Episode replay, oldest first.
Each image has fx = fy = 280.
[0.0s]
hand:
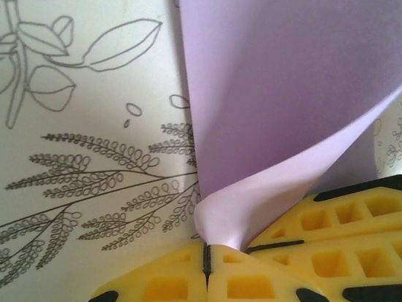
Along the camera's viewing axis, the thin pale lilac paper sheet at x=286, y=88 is 8.4 cm out.
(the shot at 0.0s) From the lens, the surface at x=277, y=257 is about 9.6 cm away.
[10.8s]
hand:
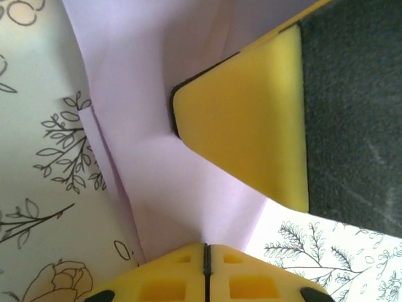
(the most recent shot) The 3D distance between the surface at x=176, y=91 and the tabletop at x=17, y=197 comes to 4.8 cm.
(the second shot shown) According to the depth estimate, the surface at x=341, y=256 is 14.1 cm from the camera.
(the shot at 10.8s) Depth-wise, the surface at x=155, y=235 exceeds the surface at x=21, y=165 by 2.0 cm.
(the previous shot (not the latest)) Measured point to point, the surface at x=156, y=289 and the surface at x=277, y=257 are 4.4 cm apart.
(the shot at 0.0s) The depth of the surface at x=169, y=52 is 7.3 cm.
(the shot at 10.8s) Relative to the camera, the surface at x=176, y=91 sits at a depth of 8.0 cm.
